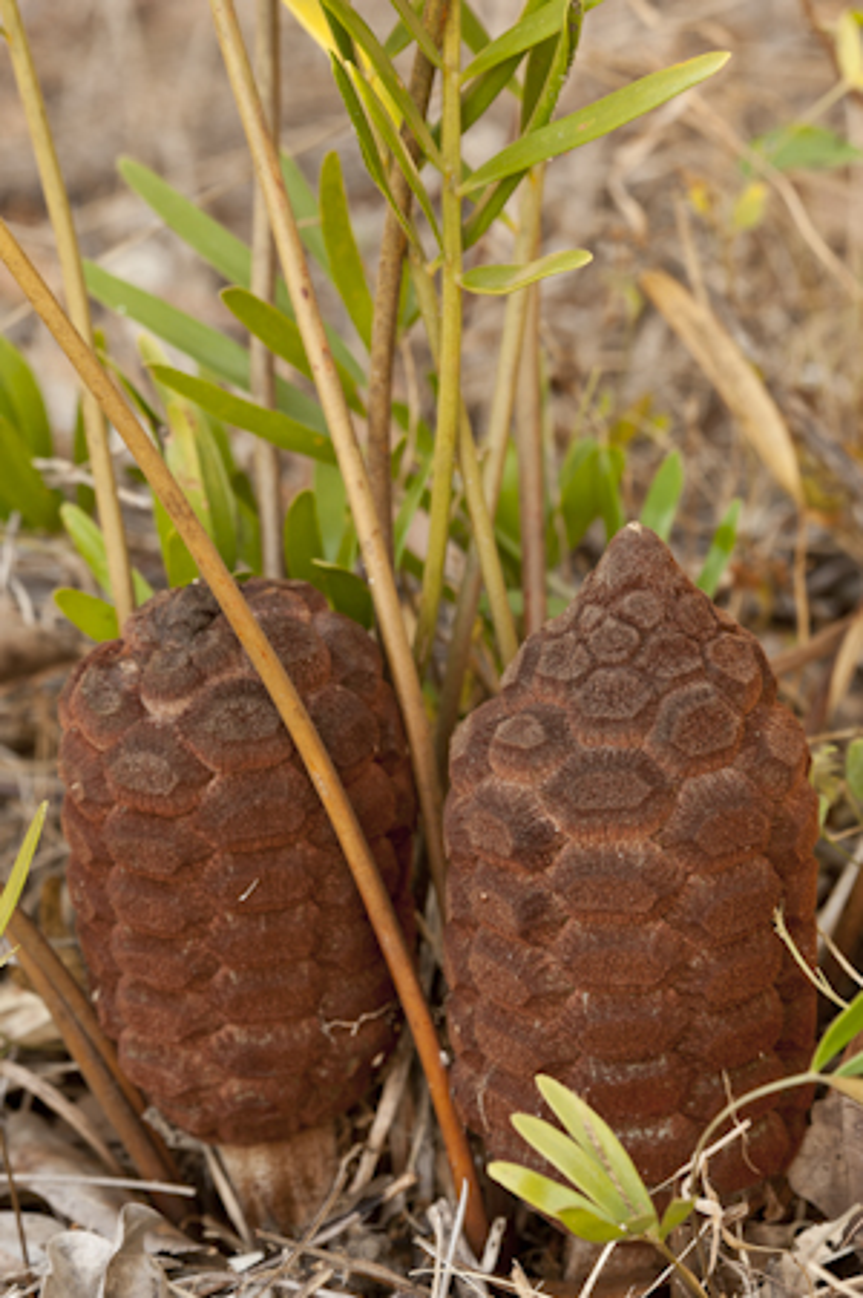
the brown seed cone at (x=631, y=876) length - 12.8cm.
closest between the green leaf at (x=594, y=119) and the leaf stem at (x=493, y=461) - The green leaf.
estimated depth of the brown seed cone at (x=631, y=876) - 38.2cm.
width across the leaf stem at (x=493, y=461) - 0.4cm.
